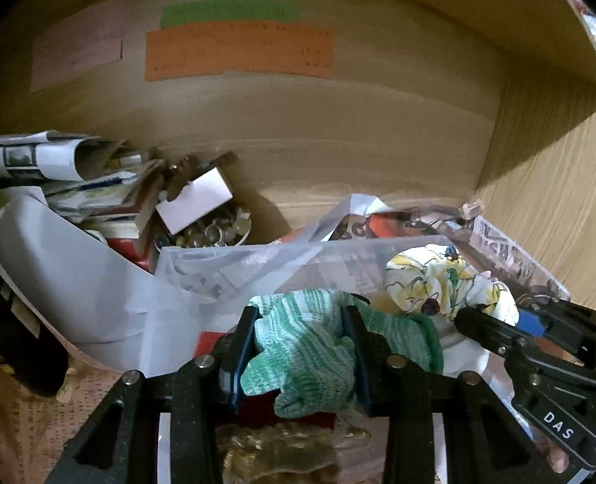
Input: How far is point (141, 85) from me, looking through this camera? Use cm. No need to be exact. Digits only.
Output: 20
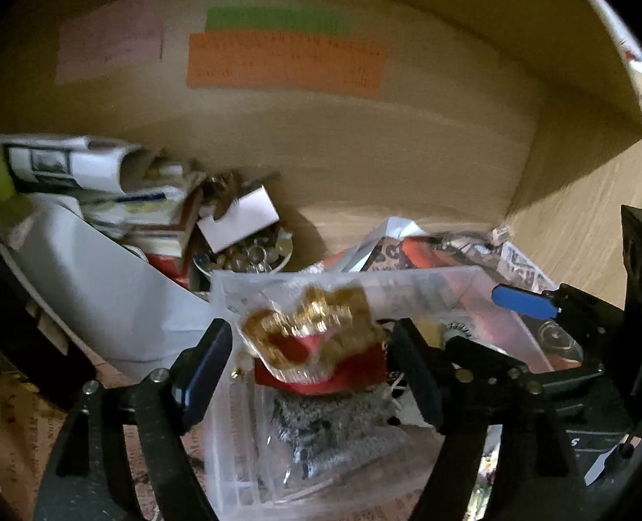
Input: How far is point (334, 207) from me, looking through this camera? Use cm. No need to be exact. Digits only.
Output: 33
